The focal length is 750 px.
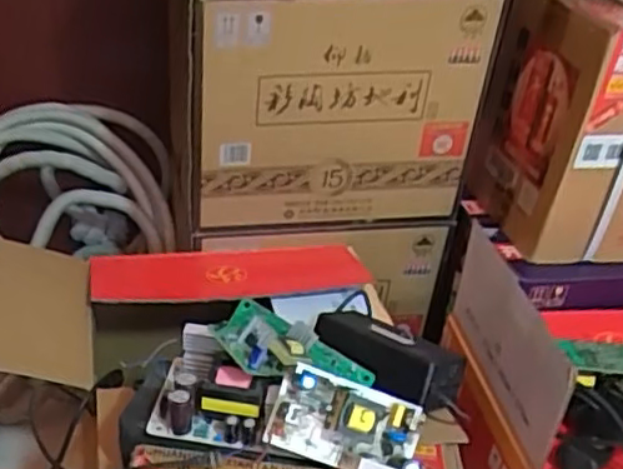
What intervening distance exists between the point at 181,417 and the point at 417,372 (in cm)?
24.7

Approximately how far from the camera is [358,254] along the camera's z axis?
45.11 inches

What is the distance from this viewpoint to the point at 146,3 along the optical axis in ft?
3.200

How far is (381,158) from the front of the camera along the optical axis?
42.15 inches

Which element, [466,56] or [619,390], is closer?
[619,390]

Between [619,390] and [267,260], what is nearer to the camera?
[619,390]

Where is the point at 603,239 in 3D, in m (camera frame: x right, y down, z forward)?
(0.356, 0.013, 1.025)

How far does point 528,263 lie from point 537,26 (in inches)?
11.41

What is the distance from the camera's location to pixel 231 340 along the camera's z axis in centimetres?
64.7

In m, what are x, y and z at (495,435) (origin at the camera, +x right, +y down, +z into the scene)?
(0.193, 0.216, 0.824)

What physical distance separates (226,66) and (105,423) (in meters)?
0.451

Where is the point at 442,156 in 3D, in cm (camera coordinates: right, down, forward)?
(17.0, -9.9, 109.6)

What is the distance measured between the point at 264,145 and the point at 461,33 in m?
0.270

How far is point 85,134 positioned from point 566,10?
0.748 meters

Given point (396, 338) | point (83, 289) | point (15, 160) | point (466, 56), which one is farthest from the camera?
point (15, 160)

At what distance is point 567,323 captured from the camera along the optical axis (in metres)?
1.036

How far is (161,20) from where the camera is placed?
99.3cm

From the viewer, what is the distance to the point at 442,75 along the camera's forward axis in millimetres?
1034

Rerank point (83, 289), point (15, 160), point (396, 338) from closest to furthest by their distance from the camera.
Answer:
point (396, 338) → point (83, 289) → point (15, 160)

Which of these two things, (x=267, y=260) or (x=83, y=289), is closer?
(x=83, y=289)

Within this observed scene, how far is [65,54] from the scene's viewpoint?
1226mm

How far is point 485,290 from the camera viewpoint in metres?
0.917

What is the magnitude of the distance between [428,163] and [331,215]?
146mm
